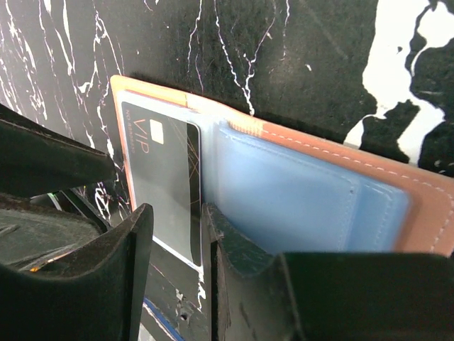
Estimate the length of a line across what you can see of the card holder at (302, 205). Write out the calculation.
Physical size ≈ 7.3 cm
Opposite edges: (202, 169), (393, 243)
Size in the image = √((393 - 202)² + (243 - 169)²) = 205 px
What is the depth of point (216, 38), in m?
0.113
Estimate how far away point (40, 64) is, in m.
0.270
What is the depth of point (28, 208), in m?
0.129
